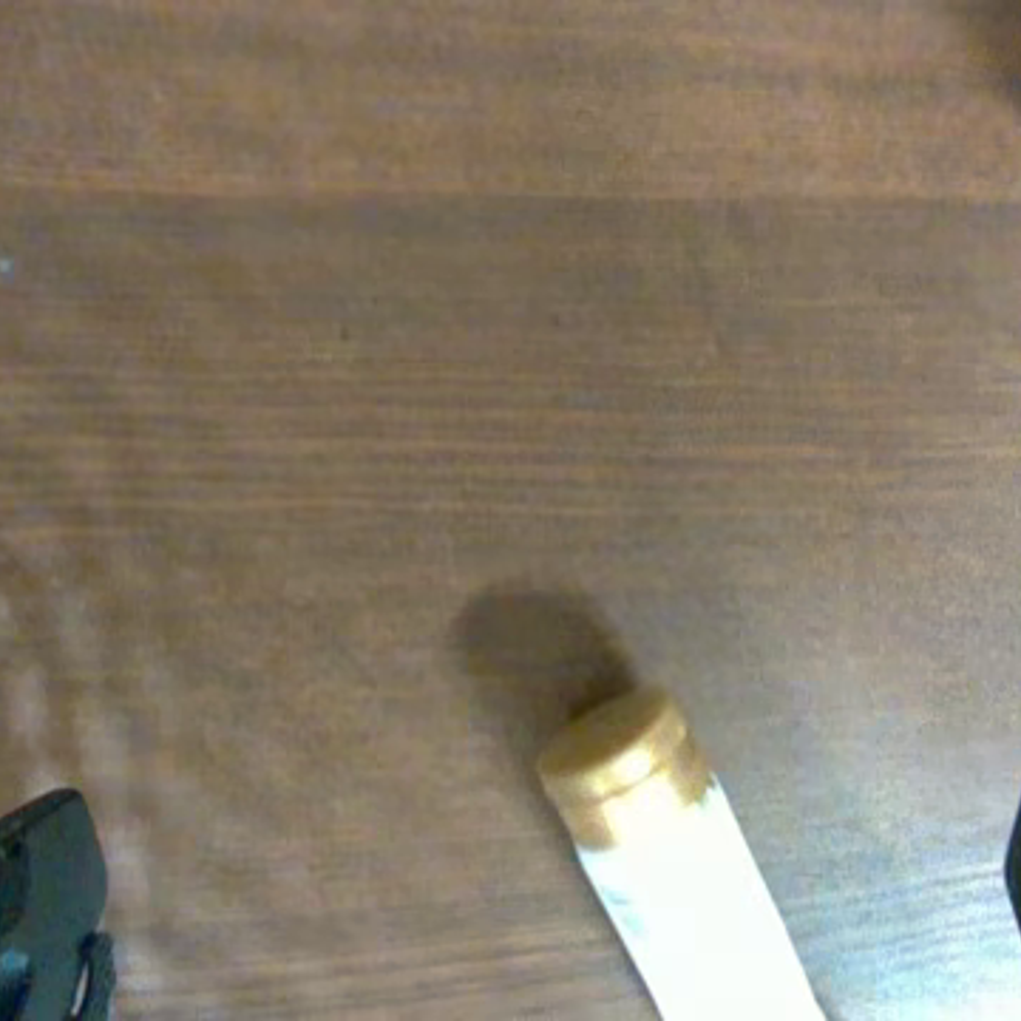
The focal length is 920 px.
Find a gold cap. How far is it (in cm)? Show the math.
Position in the image: (625, 767)
Opposite edges: (557, 805), (689, 734)
Span in pixels = √((689 − 557)² + (805 − 734)²) = 150 px
True span ≈ 4.4 cm
Distance from the camera = focal length × true span ÷ span in pixels = 920 × 4.4 ÷ 150 = 27.0 cm
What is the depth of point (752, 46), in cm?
30.5
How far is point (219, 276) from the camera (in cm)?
28.8
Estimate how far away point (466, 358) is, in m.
0.298
